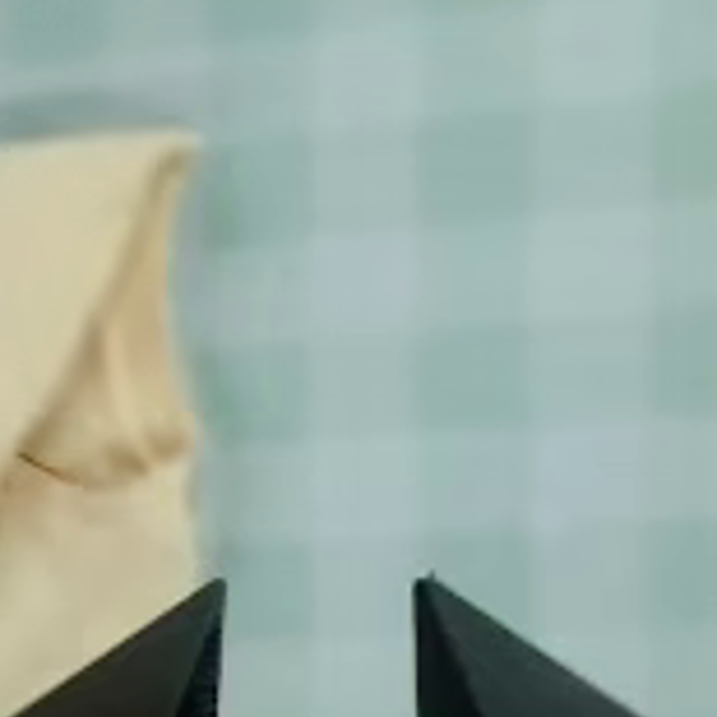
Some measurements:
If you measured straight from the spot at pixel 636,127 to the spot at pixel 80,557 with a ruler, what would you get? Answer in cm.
25.5 centimeters
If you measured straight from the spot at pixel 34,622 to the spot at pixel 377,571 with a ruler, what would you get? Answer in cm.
13.5 centimeters
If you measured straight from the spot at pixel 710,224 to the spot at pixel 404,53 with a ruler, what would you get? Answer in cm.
12.0 centimeters
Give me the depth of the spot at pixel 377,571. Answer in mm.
387 millimeters
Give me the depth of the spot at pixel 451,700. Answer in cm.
16.4 centimeters
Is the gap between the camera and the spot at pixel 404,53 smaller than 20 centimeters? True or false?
False
